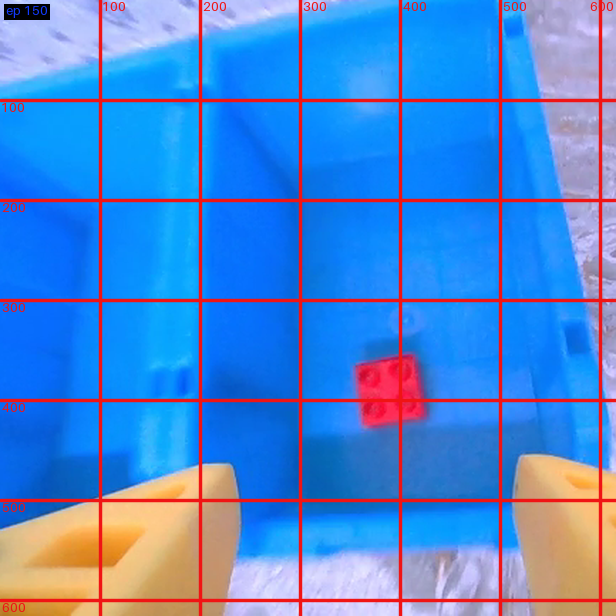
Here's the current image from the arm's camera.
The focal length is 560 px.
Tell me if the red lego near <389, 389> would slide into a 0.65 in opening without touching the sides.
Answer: nope
